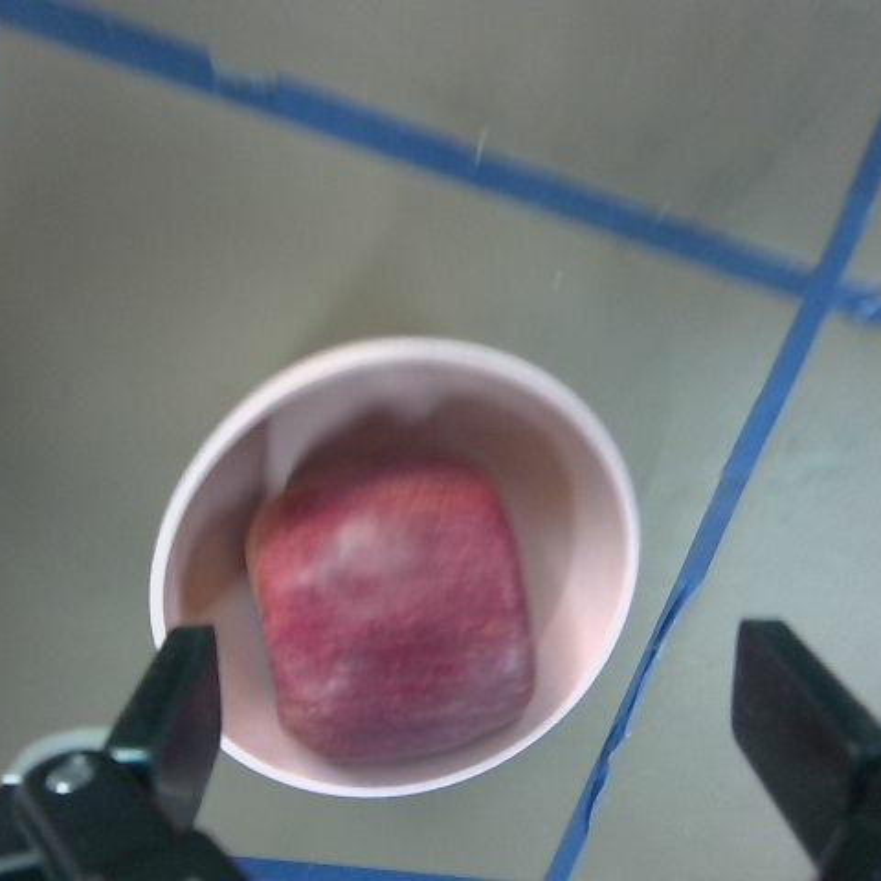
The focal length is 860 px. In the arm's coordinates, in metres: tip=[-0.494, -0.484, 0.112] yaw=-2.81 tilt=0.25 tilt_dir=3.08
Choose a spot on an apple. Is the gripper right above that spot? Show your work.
Apple: at (382, 564)
Spot straight below the gripper: (428, 561)
Error right in the image ≈ -0.010 m
Error up in the image ≈ -0.001 m
Image right, in the arm's axes = (cos(yaw), sin(yaw)) = (cos(-2.81), sin(-2.81)) = (-0.946, -0.326)
Image up, in the arm's axes = (-sin(yaw), cos(yaw)) = (0.326, -0.946)
Move = error right * image right + error up * image up = -0.010 * (-0.946, -0.326) + (-0.001) * (0.326, -0.946) = (0.009, 0.004) m
Target = tip + move = (-0.494, -0.484) + (0.009, 0.004) = (-0.485, -0.480) m
Length of the move = sqrt(0.009^2 + 0.004^2) = 0.010 m
Lined up (within 0.02 m)? 0.010 < 0.02, so yes
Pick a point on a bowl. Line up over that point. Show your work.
Bowl: at (472, 402)
Spot straight below the gripper: (428, 561)
Error right in the image ≈ 0.024 m
Error up in the image ≈ 0.023 m
Image right, in the arm's axes = (cos(yaw), sin(yaw)) = (cos(-2.81), sin(-2.81)) = (-0.946, -0.326)
Image up, in the arm's axes = (-sin(yaw), cos(yaw)) = (0.326, -0.946)
Move = error right * image right + error up * image up = 0.024 * (-0.946, -0.326) + 0.023 * (0.326, -0.946) = (-0.015, -0.030) m
Target = tip + move = (-0.494, -0.484) + (-0.015, -0.030) = (-0.509, -0.514) m
Length of the move = sqrt((-0.015)^2 + (-0.030)^2) = 0.034 m
Lined up before the move (within 0.02 m)? 0.034 >= 0.02, so no
